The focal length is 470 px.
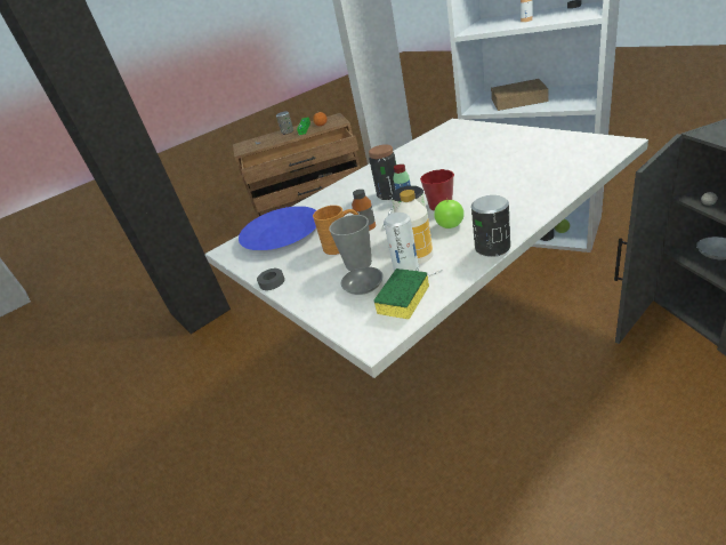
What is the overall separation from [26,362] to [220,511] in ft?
4.906

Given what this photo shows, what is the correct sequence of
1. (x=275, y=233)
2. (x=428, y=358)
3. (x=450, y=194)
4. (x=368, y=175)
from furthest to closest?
(x=428, y=358), (x=368, y=175), (x=275, y=233), (x=450, y=194)

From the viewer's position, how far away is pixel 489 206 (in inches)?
36.93

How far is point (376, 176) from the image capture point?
4.163ft

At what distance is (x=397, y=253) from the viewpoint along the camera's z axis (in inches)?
37.20

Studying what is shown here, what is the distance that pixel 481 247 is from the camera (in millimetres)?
980

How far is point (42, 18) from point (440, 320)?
5.180 ft

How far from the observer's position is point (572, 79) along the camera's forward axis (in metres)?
1.988

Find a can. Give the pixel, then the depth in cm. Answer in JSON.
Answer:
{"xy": [401, 241], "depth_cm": 92.8}

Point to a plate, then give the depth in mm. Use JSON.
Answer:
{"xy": [277, 229], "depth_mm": 1290}

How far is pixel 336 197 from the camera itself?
139.2cm

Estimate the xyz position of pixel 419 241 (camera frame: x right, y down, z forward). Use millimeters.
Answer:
(118, -65, 989)

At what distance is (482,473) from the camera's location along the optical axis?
4.412ft

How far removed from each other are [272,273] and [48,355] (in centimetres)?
182.0

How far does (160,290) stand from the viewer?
7.201 feet

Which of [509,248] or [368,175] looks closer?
[509,248]

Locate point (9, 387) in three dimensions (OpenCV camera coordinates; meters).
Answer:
(-1.602, 0.522, 2.137)

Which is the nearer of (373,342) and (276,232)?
(373,342)

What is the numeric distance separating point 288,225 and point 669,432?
47.77 inches

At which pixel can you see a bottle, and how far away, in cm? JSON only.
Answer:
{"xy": [363, 207], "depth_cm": 114.7}

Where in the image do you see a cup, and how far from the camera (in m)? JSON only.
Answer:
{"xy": [440, 189], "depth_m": 1.145}
